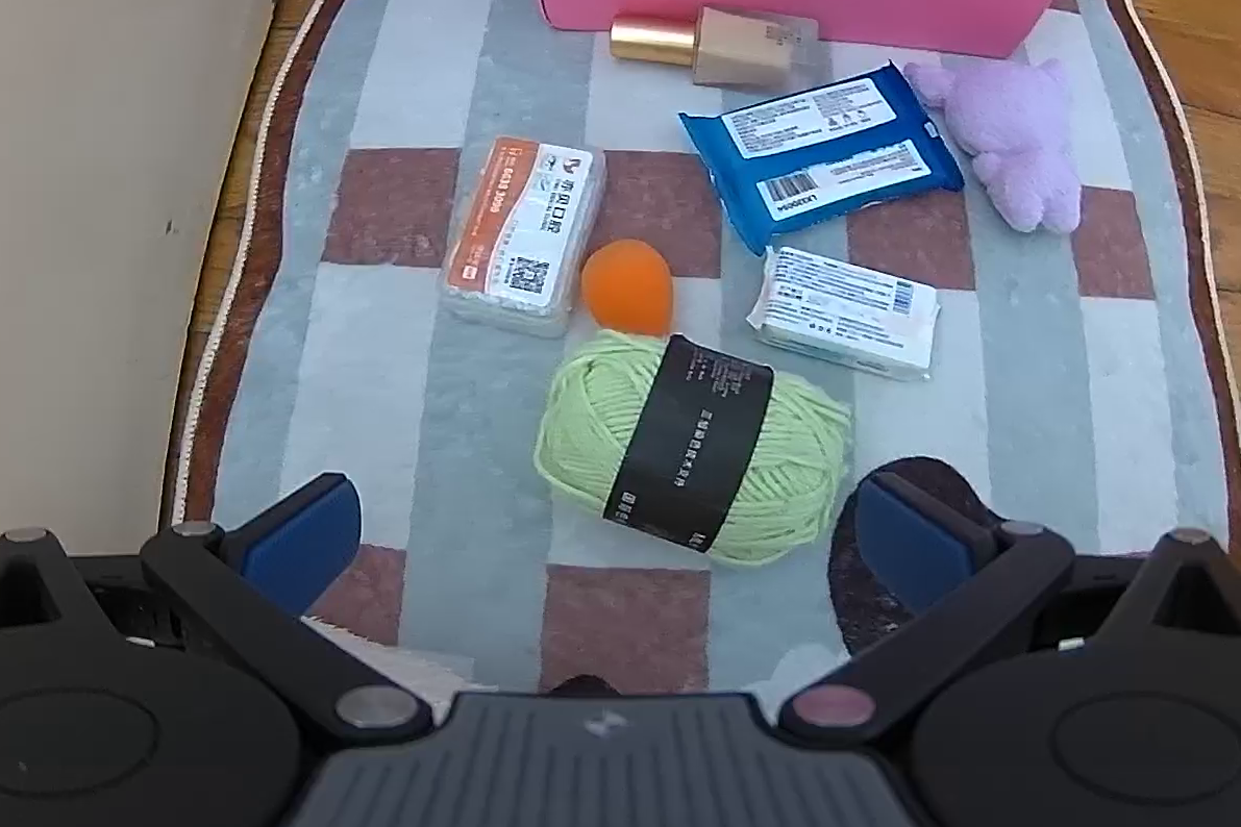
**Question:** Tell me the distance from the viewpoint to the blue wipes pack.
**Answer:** about 36.9 centimeters

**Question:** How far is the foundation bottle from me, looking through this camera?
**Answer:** about 37.8 centimeters

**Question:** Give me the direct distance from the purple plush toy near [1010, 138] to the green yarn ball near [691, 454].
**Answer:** about 23.8 centimeters

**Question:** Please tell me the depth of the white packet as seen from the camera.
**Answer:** about 33.6 centimeters

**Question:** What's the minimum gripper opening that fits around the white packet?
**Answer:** about 4.5 centimeters

